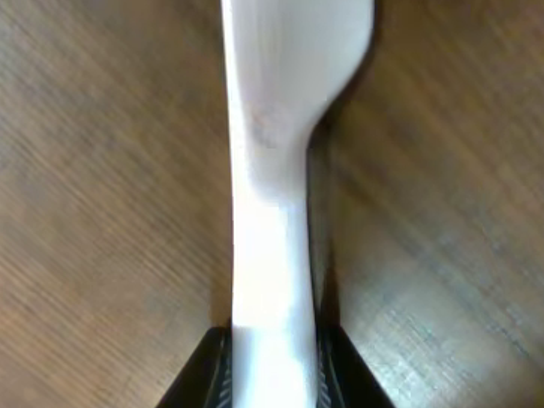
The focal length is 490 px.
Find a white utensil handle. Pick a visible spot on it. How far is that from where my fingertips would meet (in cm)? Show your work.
Where the fingertips would meet: pixel (275, 352), depth ~ 9.5 cm
White utensil handle: pixel (273, 311), depth ~ 9.3 cm
Forward = object depth - fingertip depth = 9.3 - 9.5 = -0.2 cm
Right of the fingertips ~ 0.0 cm
Down from the fingertips ~ -0.9 cm
Total distance = sqrt(forward**2 + right**2 + down**2) = sqrt((-0.2)**2 + 0.0**2 + (-0.9)**2) = 0.9 cm
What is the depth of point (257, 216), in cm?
8.6
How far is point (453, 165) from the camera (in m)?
0.082
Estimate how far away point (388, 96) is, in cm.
7.9
